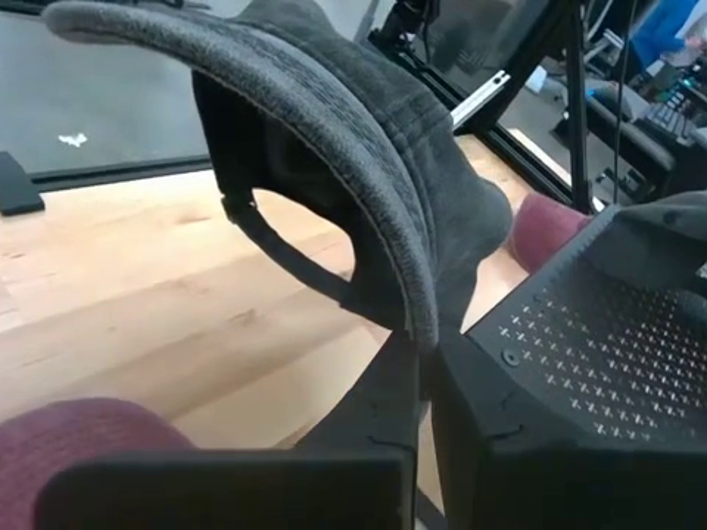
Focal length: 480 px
[request] Now find how far pixel <268, 342> is from pixel <620, 133>. (in cm)
[reply] 111.8 centimeters.
[request] From where this photo was taken, how far away is pixel <558, 334>? (in cm)
[reply] 26.0 centimeters.
[request] What's the z-distance of pixel <34, 455> from the camera? (in cm)
[reply] 22.4 centimeters.
[request] Compared with pixel <452, 171>, is pixel <620, 133> farther from the camera? (Y/N)
[reply] Y.
[request] Let me know how far beyond pixel <570, 382> pixel <268, 342> sits along the viewing direction. (in cm)
[reply] 10.7 centimeters.
[request] How far into the scene is pixel <162, 324>, counting from the camera? (in cm)
[reply] 31.9 centimeters.
[request] Measure how far pixel <34, 455> and pixel <570, 382> are from each other. (in cm)
[reply] 26.0 centimeters.
